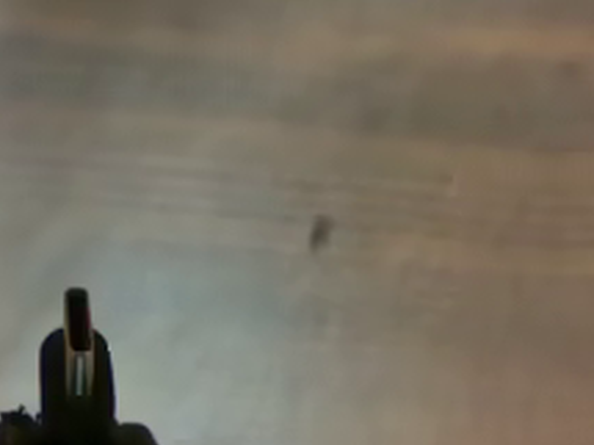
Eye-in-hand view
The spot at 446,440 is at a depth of 8.3 inches.
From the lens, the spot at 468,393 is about 8.1 inches away.
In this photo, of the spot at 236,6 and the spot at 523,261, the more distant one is the spot at 523,261.
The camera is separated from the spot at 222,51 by 6.5 inches.
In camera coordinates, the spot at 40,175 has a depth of 6.7 inches.
